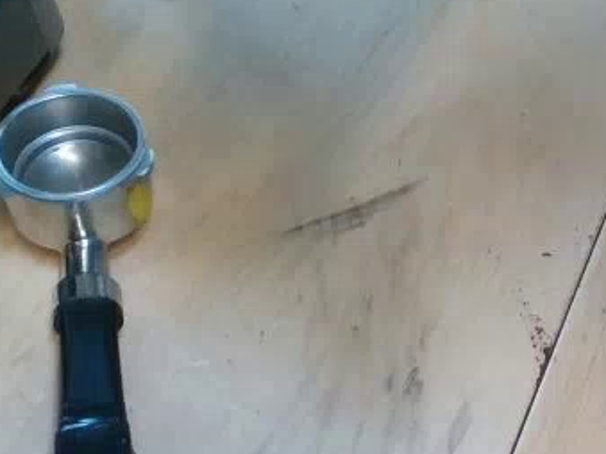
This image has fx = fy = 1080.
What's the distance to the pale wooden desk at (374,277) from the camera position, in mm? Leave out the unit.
435
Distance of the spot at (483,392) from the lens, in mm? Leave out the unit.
410
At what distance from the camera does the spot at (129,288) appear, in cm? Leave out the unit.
42.0
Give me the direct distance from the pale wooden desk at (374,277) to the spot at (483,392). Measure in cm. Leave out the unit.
6.3
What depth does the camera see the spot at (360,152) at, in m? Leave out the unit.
0.475
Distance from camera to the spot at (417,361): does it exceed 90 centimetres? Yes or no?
no
